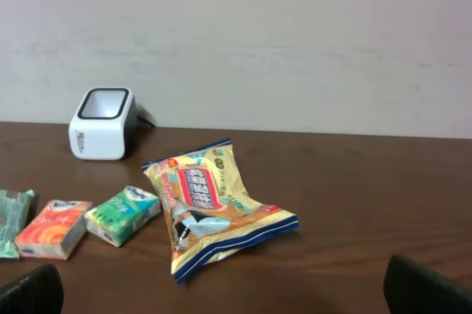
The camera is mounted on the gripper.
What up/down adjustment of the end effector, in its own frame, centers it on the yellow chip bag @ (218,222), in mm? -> Move 92 mm down.
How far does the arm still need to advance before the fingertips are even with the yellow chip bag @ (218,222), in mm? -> 177 mm forward.
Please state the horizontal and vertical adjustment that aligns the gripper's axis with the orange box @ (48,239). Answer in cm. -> Go 17.0 cm left and 11.9 cm down.
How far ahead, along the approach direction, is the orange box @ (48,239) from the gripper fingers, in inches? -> Around 7.3 in to go.
